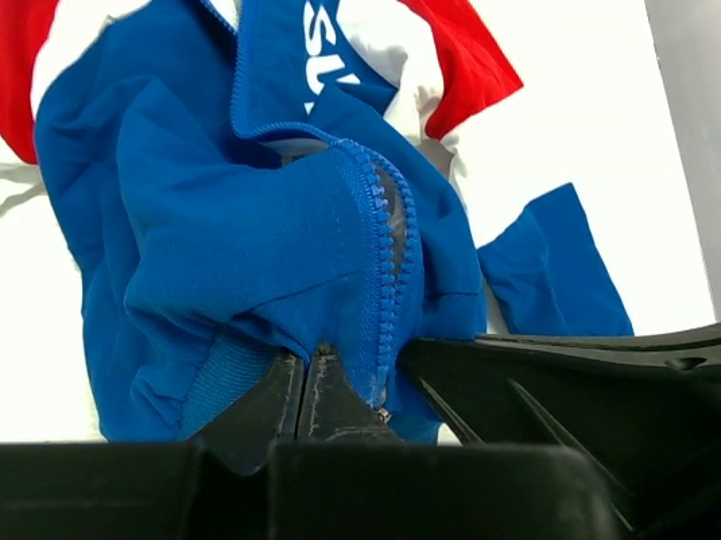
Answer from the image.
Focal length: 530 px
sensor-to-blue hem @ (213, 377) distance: 17.1 centimeters
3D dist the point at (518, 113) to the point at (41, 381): 39.8 centimeters
